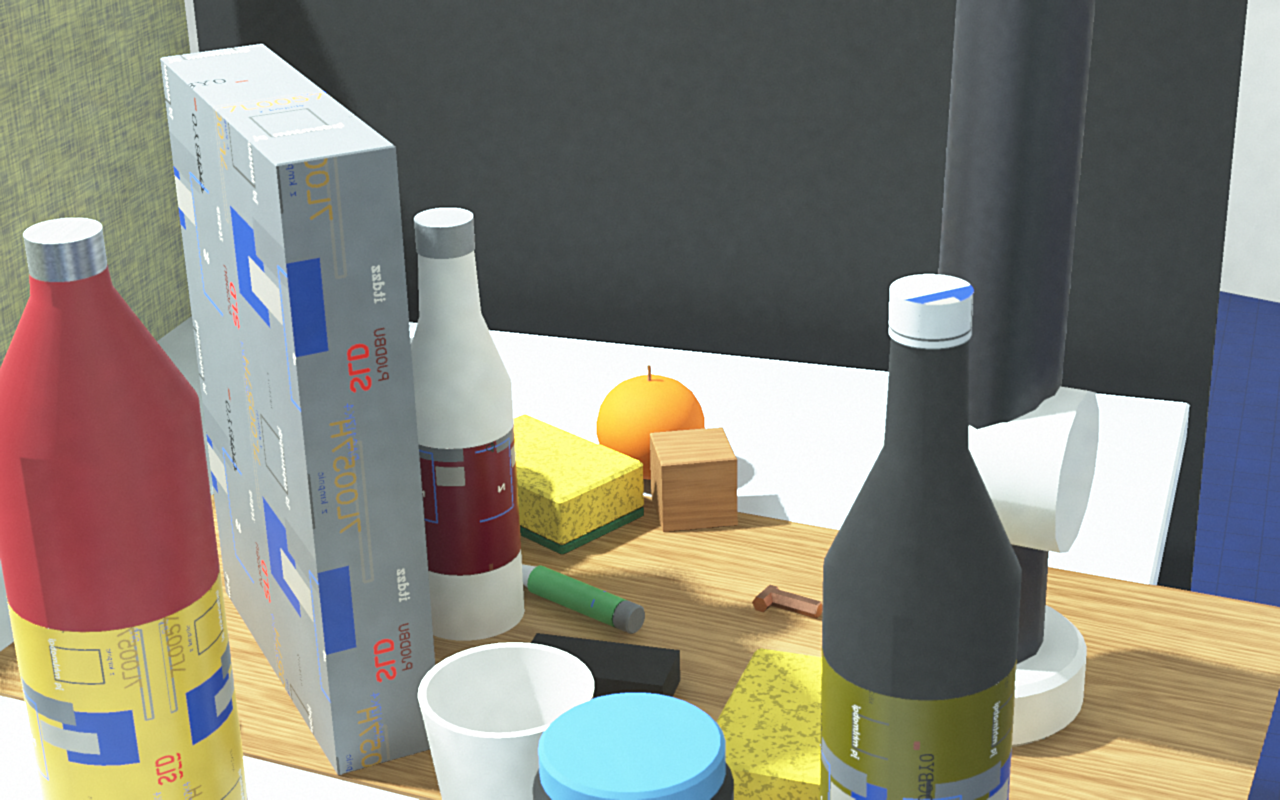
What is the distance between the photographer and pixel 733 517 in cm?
122.7

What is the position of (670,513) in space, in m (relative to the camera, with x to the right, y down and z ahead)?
(0.018, 0.067, 1.220)

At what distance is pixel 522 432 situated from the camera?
1.27 metres

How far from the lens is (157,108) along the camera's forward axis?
58.68 inches

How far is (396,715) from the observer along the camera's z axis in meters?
1.00

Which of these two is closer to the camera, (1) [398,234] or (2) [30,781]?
(1) [398,234]

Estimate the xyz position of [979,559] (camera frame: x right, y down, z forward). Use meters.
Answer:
(0.126, 0.059, 0.767)

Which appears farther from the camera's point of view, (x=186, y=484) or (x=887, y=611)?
(x=186, y=484)

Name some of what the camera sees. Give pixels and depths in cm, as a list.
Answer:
- cube [694, 479]: 121.3 cm
- box [307, 391]: 92.1 cm

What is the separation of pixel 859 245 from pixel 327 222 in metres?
0.65

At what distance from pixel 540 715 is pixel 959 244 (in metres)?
0.29

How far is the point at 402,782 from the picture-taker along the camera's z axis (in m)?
1.00

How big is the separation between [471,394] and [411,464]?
0.11m

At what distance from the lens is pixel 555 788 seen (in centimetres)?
77.6

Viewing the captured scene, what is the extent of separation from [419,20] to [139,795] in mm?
779

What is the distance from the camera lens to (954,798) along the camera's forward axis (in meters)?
0.80

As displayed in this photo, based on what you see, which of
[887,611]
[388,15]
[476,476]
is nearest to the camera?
[887,611]

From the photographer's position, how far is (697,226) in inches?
59.20
